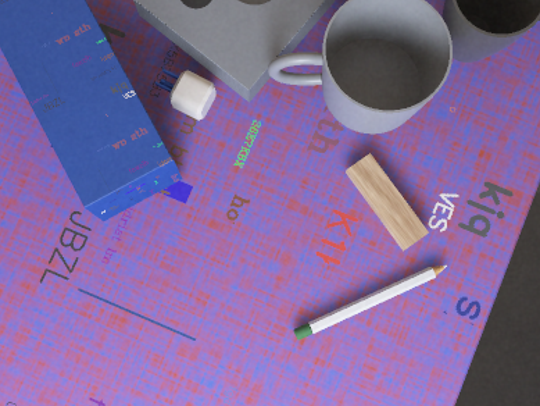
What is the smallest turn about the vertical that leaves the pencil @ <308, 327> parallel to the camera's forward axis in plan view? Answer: approximately 61 deg
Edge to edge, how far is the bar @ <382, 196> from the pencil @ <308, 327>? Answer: approximately 2.1 centimeters
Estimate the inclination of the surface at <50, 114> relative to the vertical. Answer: approximately 90 deg
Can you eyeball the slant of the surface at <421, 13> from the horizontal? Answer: approximately 87 deg
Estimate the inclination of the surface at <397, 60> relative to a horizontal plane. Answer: approximately 0 deg
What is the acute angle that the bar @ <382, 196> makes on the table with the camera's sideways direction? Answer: approximately 55 deg
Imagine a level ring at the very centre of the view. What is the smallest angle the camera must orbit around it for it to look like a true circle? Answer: approximately 9 deg
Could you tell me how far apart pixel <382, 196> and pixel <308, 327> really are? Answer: approximately 12.4 centimeters
